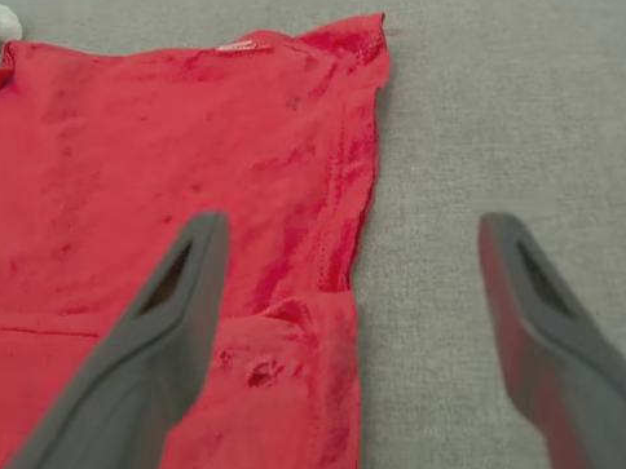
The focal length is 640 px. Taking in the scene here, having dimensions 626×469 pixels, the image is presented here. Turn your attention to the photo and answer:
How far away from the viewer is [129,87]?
318mm

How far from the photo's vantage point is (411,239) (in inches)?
8.85

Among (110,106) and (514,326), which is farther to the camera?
(110,106)

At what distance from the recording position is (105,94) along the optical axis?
12.42 inches

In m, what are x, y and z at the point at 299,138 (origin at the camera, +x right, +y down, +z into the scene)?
(-0.005, -0.039, 0.255)

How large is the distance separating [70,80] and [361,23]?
15.0cm

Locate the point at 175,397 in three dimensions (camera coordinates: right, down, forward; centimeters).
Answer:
(-1.8, 2.1, 8.4)

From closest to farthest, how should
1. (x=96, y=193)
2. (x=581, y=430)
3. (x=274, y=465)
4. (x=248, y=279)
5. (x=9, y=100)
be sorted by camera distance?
(x=581, y=430), (x=274, y=465), (x=248, y=279), (x=96, y=193), (x=9, y=100)

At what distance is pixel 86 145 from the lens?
0.948ft

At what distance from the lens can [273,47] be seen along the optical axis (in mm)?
301

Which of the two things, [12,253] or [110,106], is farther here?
[110,106]

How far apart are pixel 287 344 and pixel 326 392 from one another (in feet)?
0.08

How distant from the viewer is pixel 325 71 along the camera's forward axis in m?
0.28

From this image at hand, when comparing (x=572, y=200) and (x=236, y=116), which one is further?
(x=236, y=116)

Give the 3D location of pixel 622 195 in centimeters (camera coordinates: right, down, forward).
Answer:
(11.3, -1.4, 22.4)

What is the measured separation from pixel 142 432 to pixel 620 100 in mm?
251

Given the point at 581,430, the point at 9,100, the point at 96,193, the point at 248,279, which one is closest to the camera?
the point at 581,430

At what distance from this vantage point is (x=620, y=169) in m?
0.23

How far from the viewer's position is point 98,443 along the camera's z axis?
0.229ft

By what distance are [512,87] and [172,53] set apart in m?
0.17

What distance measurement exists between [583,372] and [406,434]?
11.6 cm

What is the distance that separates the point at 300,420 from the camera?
18.4 centimetres

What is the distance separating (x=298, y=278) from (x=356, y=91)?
9.2 centimetres
